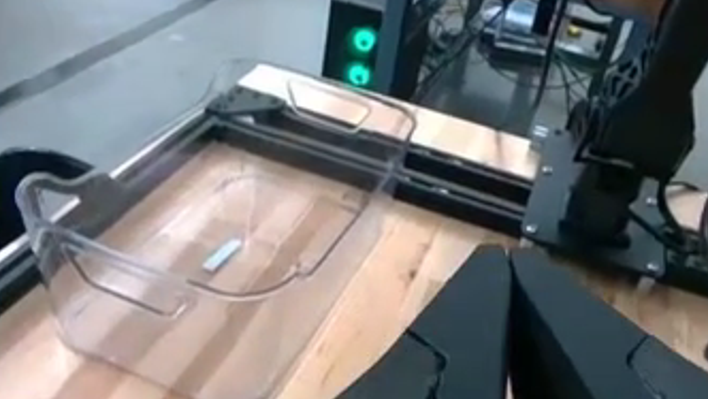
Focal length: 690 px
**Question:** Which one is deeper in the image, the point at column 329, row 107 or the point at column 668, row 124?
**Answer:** point at column 329, row 107

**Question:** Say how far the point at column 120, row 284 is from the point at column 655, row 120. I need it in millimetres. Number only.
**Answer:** 386

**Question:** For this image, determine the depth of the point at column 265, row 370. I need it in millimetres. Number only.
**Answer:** 432

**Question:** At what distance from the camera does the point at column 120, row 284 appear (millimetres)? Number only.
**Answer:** 397

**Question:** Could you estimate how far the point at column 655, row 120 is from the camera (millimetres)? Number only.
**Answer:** 502

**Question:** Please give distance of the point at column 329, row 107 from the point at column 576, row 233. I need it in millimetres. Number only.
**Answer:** 276

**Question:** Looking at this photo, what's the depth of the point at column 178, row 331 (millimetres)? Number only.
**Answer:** 400

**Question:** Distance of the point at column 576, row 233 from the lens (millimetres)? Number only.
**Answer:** 578

